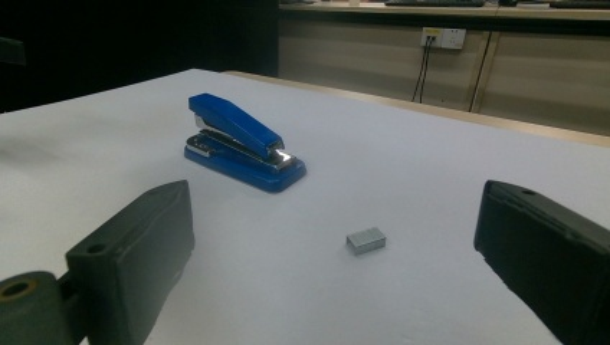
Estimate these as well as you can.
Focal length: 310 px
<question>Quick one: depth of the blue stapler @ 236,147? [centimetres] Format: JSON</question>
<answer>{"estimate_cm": 29.7}</answer>
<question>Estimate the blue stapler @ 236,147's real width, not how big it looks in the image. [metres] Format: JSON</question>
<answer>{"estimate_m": 0.056}</answer>
